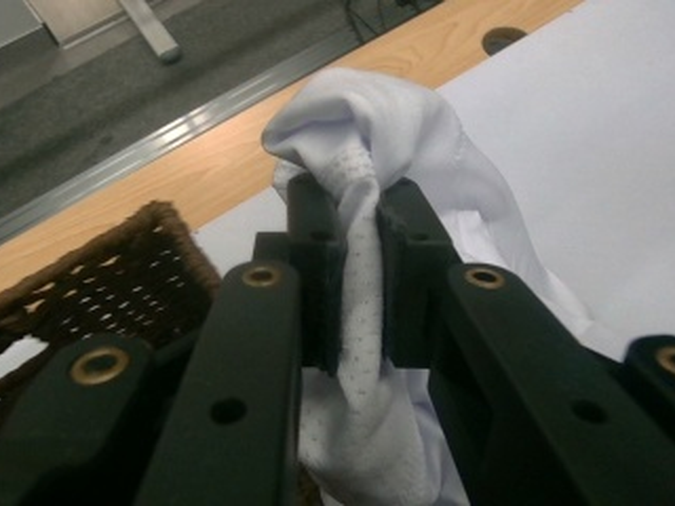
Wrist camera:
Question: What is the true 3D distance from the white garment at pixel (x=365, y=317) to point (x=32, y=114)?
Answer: About 154.1 cm

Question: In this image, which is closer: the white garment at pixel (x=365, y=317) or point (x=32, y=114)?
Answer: The white garment at pixel (x=365, y=317)

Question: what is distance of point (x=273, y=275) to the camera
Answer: About 7.9 cm

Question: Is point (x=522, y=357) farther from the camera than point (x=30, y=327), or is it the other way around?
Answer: Point (x=30, y=327)

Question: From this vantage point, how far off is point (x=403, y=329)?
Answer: About 8.7 cm

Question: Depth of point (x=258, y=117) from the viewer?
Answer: About 42.4 cm

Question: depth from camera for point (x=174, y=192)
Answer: About 38.9 cm

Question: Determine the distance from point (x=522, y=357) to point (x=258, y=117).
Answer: About 40.1 cm

